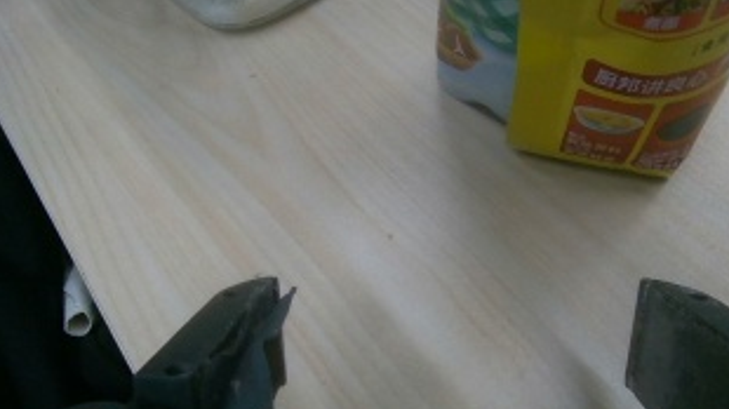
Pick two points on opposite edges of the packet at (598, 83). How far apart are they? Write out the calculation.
Actual size ≈ 7.3 cm
Endpoints: (443, 83), (725, 83)
Size in pixels = 725 - 443 = 282 px
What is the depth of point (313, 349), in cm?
12.8
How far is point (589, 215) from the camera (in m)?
0.14
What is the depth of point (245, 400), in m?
0.07
